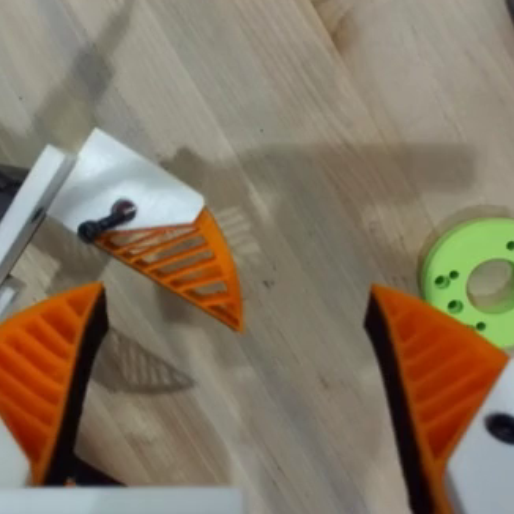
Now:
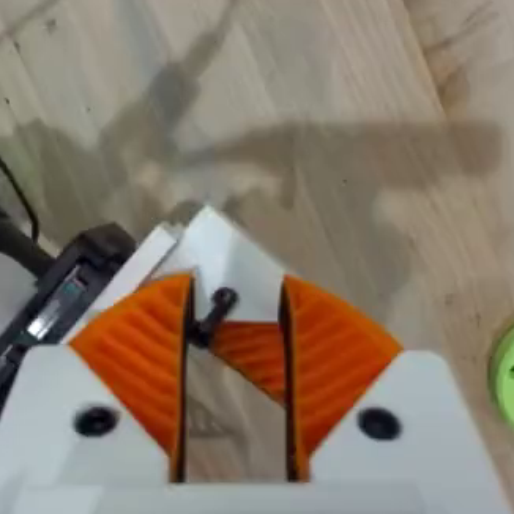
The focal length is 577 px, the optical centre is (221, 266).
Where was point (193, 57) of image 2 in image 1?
[106, 36]
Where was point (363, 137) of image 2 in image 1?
[271, 88]
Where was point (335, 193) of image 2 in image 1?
[253, 142]
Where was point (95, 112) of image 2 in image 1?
[26, 100]
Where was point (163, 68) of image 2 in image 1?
[81, 51]
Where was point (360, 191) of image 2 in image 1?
[276, 137]
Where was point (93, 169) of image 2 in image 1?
[32, 152]
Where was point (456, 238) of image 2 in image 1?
[369, 168]
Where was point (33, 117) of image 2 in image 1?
out of view
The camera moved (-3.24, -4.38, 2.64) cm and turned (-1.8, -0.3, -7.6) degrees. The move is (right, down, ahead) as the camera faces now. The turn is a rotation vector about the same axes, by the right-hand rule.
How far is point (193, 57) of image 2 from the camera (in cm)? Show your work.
Match in image 1: (106, 36)
Lens distortion: small
Without the rotation = (106, 36) rotated by (1.8, 0.3, 7.6) degrees = (141, 2)
Parallax in y = 2 - 57 = -55 px
Pixels from centre = 2 - 266 = -264 px
Depth = (focal length * move down - pixels from centre * move ahead) / parallax = (577 * (-4.38) - (-264) * 2.64) / (-55) = (-2527.26 - (-696.96)) / (-55) = -1830.3 / (-55) = 33.3 cm
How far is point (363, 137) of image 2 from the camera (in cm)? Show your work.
Match in image 1: (271, 88)
Lens distortion: small
Without the rotation = (271, 88) rotated by (1.8, 0.3, 7.6) degrees = (299, 76)
Parallax in x = 299 - 363 = -64 px
Pixels from centre = 299 - 221 = 78 px
Depth = (focal length * move right - pixels from centre * move ahead) / parallax = (577 * (-3.24) - 78 * 2.64) / (-64) = (-1869.48 - 205.92) / (-64) = -2075.4 / (-64) = 32.4 cm
